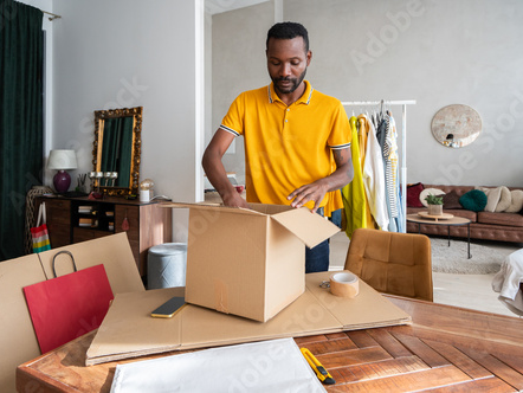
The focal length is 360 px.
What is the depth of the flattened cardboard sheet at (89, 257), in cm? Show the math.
Edges: (45, 276), (133, 254)
Real span ≈ 28.6 cm
Span in the image = √((133 − 45)² + (276 − 254)²) = 91 px
Depth = focal length × real span ÷ span in the image = 360 × 28.6 ÷ 91 = 113.1 cm
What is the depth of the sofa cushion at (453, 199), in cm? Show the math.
Edges: (443, 207), (462, 207)
Real span ≈ 29.6 cm
Span in the image = 462 − 443 = 19 px
Depth = focal length × real span ÷ span in the image = 360 × 29.6 ÷ 19 = 560.8 cm
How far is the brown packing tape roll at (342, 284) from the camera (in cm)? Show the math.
Edges: (329, 284), (359, 284)
Real span ≈ 7.7 cm
Span in the image = 359 − 329 = 30 px
Depth = focal length × real span ÷ span in the image = 360 × 7.7 ÷ 30 = 92.4 cm
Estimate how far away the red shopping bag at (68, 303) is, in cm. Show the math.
Edges: (31, 321), (113, 294)
Real span ≈ 22.9 cm
Span in the image = √((113 − 31)² + (321 − 294)²) = 86 px
Depth = focal length × real span ÷ span in the image = 360 × 22.9 ÷ 86 = 95.9 cm
